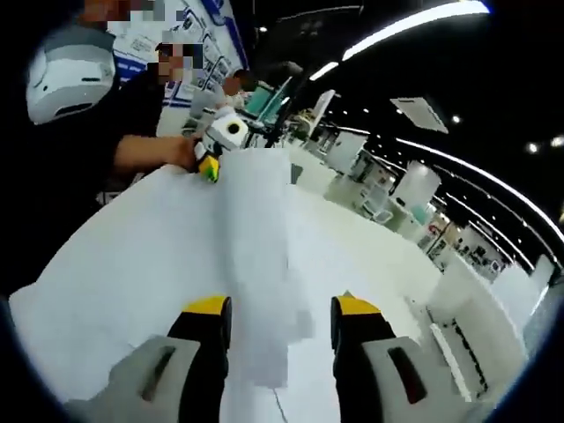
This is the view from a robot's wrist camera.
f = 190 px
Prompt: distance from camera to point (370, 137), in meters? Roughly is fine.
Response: Close to 4.65 meters.

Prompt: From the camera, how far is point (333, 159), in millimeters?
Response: About 2754 millimeters.

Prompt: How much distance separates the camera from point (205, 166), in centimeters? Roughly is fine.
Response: Roughly 32 centimeters from the viewpoint.

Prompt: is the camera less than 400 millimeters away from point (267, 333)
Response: yep

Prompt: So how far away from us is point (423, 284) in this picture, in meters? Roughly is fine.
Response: 0.42 meters, roughly.

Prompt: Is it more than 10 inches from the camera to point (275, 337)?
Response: nope

